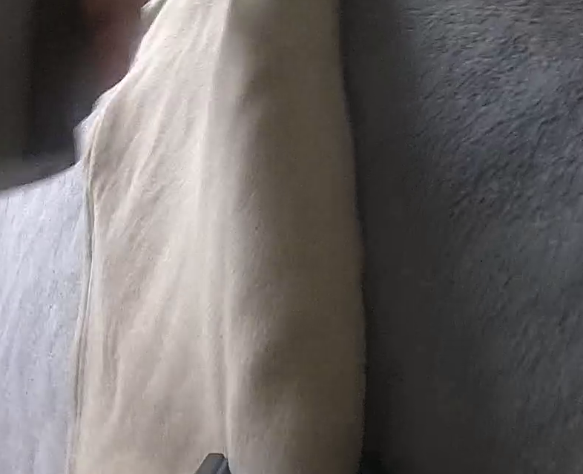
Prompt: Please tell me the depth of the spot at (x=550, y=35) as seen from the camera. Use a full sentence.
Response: From where the picture was taken, the spot at (x=550, y=35) is about 14.1 centimeters away.

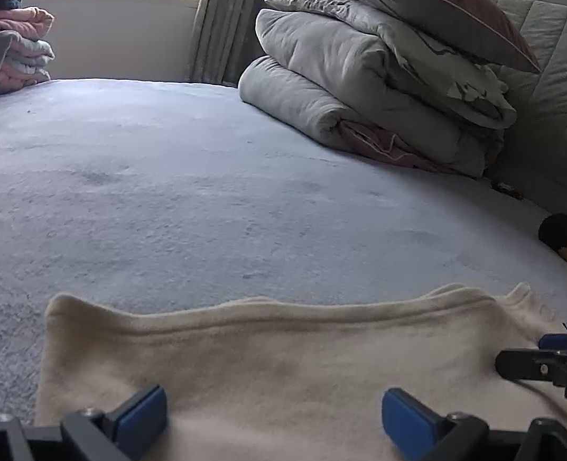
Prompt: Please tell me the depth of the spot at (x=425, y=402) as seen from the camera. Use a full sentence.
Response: From where the picture was taken, the spot at (x=425, y=402) is about 16.1 centimeters away.

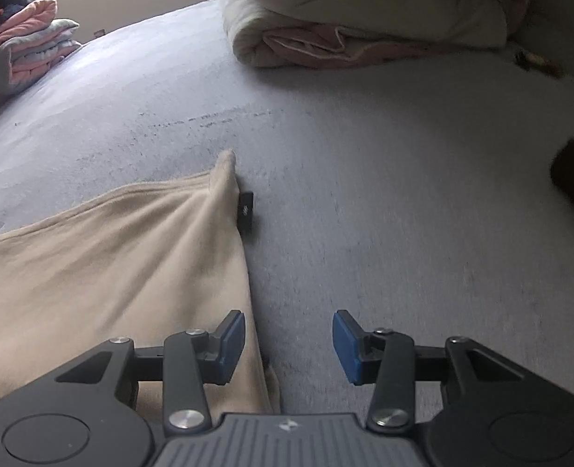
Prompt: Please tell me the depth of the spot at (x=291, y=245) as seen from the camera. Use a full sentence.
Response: From where the picture was taken, the spot at (x=291, y=245) is about 23.9 centimeters away.

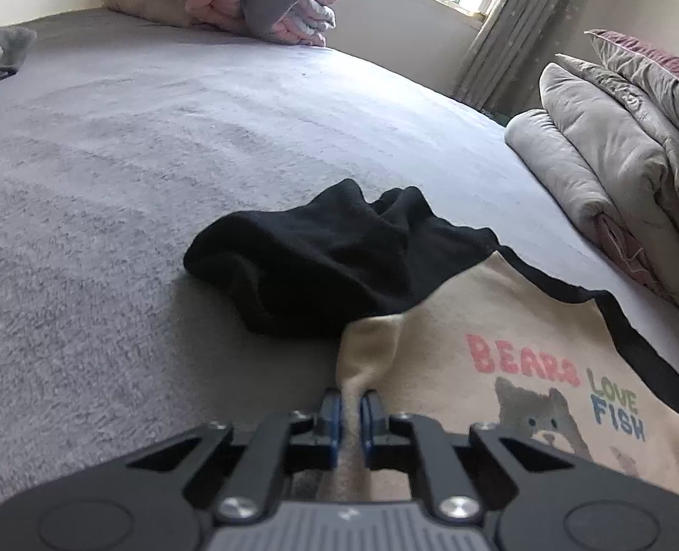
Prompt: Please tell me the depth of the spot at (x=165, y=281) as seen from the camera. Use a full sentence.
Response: From where the picture was taken, the spot at (x=165, y=281) is about 17.2 centimeters away.

